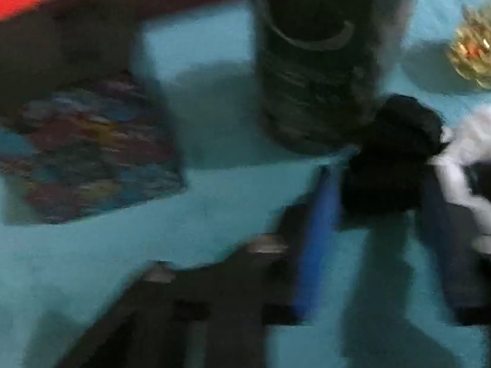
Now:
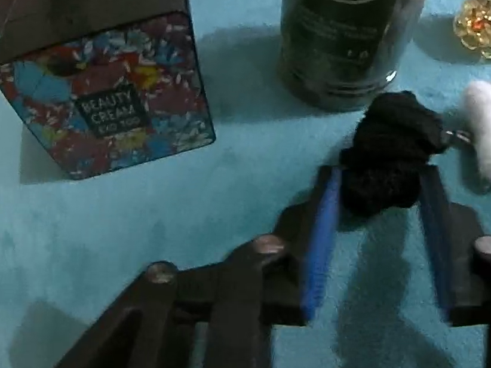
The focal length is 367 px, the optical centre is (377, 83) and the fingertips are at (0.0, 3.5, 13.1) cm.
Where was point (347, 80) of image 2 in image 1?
[319, 125]
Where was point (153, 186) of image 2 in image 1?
[130, 229]
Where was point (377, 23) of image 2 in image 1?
[346, 66]
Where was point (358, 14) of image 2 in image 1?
[324, 59]
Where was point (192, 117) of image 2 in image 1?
[157, 168]
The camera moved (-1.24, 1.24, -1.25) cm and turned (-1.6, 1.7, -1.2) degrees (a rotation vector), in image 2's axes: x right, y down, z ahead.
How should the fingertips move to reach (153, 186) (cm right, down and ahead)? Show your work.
Same point in image 1: (130, 229)
Lens distortion: too large to triangulate
Depth ≈ 11.6 cm
Right of the camera ≈ -8.4 cm
Down from the camera ≈ 3.9 cm
Offset = (right, down, depth) - fingertips = (-8.4, 3.9, 11.6) - (0.0, 3.5, 13.1) = (-8.4, 0.4, -1.5) cm
Would the fingertips close on that exact spot? no
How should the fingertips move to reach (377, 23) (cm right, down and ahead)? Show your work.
Same point in image 1: (346, 66)
Lens distortion: small
With the camera's turn undone = (346, 66) rotated by (1.6, -1.7, 1.2) degrees = (335, 55)
Shift in x = 335 - 377 = -42 px
Pixels from centre = 335 - 377 = -42 px
Depth = (focal length · move right - pixels from centre · move ahead) / shift = (367 · (-1.24) - (-42) · (-1.25)) / (-42) = (-455.08 - 52.5) / (-42) = -507.58 / (-42) = 12.1 cm
Right of the camera = (x - centre x) · depth / focal length = (377 - 377) · 12.1 / 367 = 0.0 cm
Down from the camera = (y - centre y) · depth / focal length = (23 - 83) · 12.1 / 367 = -2.0 cm
Offset = (right, down, depth) - fingertips = (0.0, -2.0, 12.1) - (0.0, 3.5, 13.1) = (0.0, -5.5, -1.0) cm
Would the fingertips close on that exact spot? no
